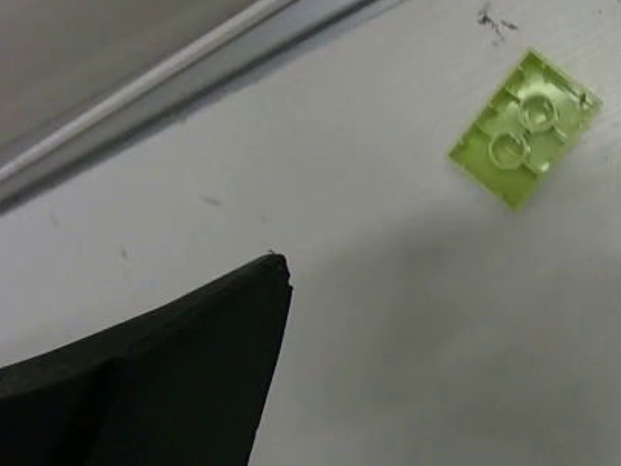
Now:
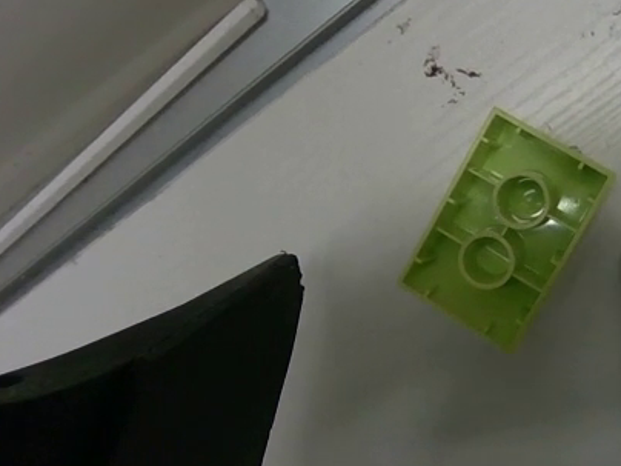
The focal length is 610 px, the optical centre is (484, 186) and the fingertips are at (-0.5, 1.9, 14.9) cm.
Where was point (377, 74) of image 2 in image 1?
[442, 16]
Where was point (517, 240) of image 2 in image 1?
[529, 139]
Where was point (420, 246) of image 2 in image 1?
[464, 134]
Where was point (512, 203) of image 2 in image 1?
[530, 115]
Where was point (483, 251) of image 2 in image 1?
[502, 148]
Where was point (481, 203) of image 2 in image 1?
[509, 112]
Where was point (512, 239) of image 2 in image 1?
[527, 138]
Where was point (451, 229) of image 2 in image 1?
[485, 127]
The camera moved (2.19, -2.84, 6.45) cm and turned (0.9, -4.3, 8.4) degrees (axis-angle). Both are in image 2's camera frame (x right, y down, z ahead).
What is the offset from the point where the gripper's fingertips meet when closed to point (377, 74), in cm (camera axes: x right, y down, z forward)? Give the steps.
Same point in image 1: (442, 16)
Lens distortion: small
Without the rotation = (442, 16) rotated by (-0.9, 4.3, -8.4) degrees = (464, 31)
Parallax in x = 464 - 377 = 87 px
Pixels from centre = 464 - 484 = -20 px
Depth = (focal length × move right - pixels from centre × move ahead) / parallax = (610 × 2.19 - (-20) × 6.45) / 87 = (1335.9 - (-129)) / 87 = 1464.9 / 87 = 16.8 cm
Right of the camera = (x - centre x) × depth / focal length = (377 - 484) × 16.8 / 610 = -2.9 cm
Down from the camera = (y - centre y) × depth / focal length = (74 - 186) × 16.8 / 610 = -3.1 cm
From the fingertips = (right, down, depth) - fingertips = (-2.9, -3.1, 16.8) - (-0.5, 1.9, 14.9) = (-2.4, -5.0, 1.9) cm
Would the fingertips close on that exact spot? no
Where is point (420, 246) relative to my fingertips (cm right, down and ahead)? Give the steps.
Same point in image 1: (464, 134)
Lens distortion: small
Without the rotation = (464, 134) rotated by (-0.9, 4.3, -8.4) degrees = (503, 144)
Parallax in y = 144 - 246 = -102 px
Pixels from centre = 144 - 186 = -42 px
Depth = (focal length × move down - pixels from centre × move ahead) / parallax = (610 × (-2.84) - (-42) × 6.45) / (-102) = (-1732.4 - (-270.9)) / (-102) = -1461.5 / (-102) = 14.3 cm
Right of the camera = (x - centre x) × depth / focal length = (420 - 484) × 14.3 / 610 = -1.5 cm
Down from the camera = (y - centre y) × depth / focal length = (246 - 186) × 14.3 / 610 = 1.4 cm
From the fingertips = (right, down, depth) - fingertips = (-1.5, 1.4, 14.3) - (-0.5, 1.9, 14.9) = (-1.0, -0.5, -0.6) cm
Would the fingertips close on that exact spot? yes
